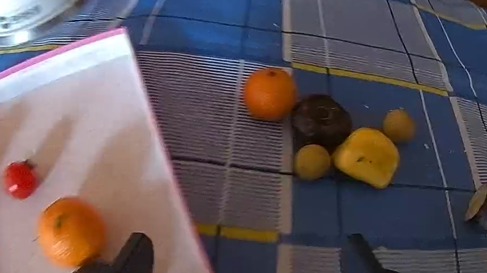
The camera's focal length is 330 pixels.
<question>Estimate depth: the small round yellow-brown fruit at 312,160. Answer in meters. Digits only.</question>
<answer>0.215</answer>
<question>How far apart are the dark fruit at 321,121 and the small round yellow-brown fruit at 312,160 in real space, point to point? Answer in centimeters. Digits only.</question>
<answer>3.0</answer>
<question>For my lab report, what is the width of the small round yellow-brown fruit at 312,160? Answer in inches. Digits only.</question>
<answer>1.0</answer>
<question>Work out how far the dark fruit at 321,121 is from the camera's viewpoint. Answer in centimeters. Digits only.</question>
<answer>22.6</answer>
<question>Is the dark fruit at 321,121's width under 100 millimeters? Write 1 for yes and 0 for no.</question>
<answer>1</answer>
